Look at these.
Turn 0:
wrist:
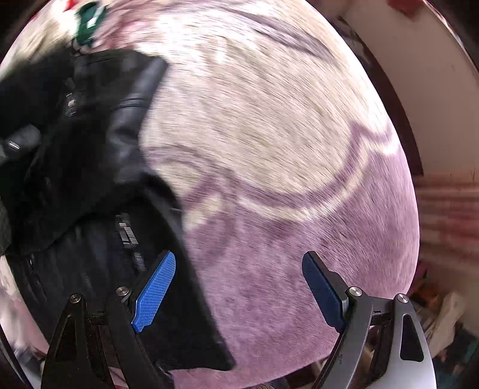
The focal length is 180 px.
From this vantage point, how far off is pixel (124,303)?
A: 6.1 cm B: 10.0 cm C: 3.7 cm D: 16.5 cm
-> A
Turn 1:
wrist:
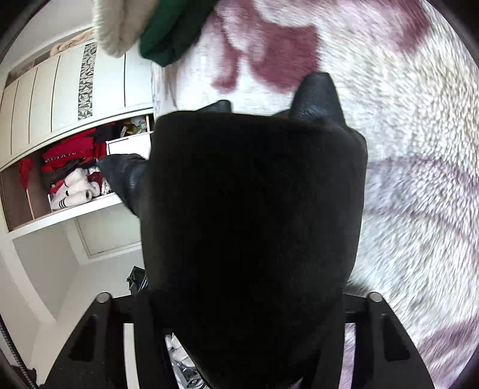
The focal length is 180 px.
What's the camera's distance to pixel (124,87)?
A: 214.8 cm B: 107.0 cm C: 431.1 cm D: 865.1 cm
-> B
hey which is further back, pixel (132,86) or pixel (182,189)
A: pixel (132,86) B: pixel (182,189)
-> A
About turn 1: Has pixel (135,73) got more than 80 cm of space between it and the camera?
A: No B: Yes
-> B
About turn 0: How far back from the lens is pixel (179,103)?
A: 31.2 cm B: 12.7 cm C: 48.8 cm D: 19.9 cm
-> D
